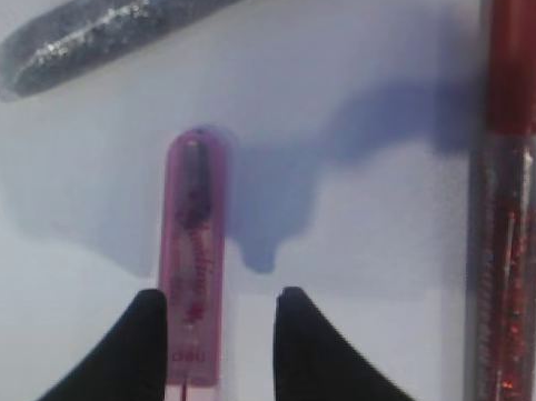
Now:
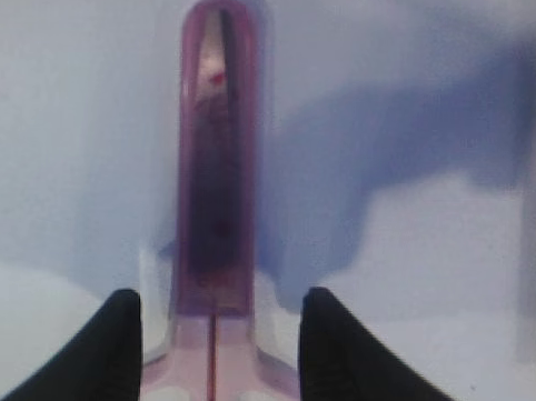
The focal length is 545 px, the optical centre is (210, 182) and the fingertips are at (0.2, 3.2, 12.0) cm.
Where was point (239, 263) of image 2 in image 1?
[208, 340]
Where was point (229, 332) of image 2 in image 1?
[198, 400]
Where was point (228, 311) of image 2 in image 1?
[198, 381]
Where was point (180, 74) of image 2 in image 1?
[164, 191]
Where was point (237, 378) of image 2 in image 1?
out of view
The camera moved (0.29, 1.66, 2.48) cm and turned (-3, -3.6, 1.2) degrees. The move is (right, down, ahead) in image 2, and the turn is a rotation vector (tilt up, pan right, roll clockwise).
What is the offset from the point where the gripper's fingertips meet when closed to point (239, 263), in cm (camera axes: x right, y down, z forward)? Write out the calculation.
Match in image 1: (208, 340)
Lens distortion: small
Corrected for the turn = (208, 340) rotated by (3, 3.6, -1.2) degrees = (245, 309)
Shift in y = 309 - 263 = 46 px
Pixels from centre = 309 - 182 = 127 px
Depth = (focal length * move down - pixels from centre * move ahead) / shift = (545 * 1.66 - 127 * 2.48) / 46 = (904.7 - 314.96) / 46 = 589.74 / 46 = 12.8 cm
Right of the camera = (x - centre x) * depth / focal length = (239 - 210) * 12.8 / 545 = 0.7 cm
Down from the camera = (y - centre y) * depth / focal length = (263 - 182) * 12.8 / 545 = 1.9 cm
From the fingertips = (right, down, depth) - fingertips = (0.7, 1.9, 12.8) - (0.2, 3.2, 12.0) = (0.5, -1.3, 0.8) cm
Between the fingers? maybe
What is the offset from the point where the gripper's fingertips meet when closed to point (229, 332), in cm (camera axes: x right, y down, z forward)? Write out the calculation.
Match in image 1: (198, 400)
Lens distortion: small
Corrected for the turn = (198, 400) rotated by (3, 3.6, -1.2) degrees = (236, 368)
Shift in y = 368 - 332 = 36 px
Pixels from centre = 368 - 182 = 186 px
Depth = (focal length * move down - pixels from centre * move ahead) / shift = (545 * 1.66 - 186 * 2.48) / 36 = (904.7 - 461.28) / 36 = 443.42 / 36 = 12.3 cm
Right of the camera = (x - centre x) * depth / focal length = (229 - 210) * 12.3 / 545 = 0.4 cm
Down from the camera = (y - centre y) * depth / focal length = (332 - 182) * 12.3 / 545 = 3.4 cm
From the fingertips = (right, down, depth) - fingertips = (0.4, 3.4, 12.3) - (0.2, 3.2, 12.0) = (0.2, 0.2, 0.3) cm
Between the fingers? yes
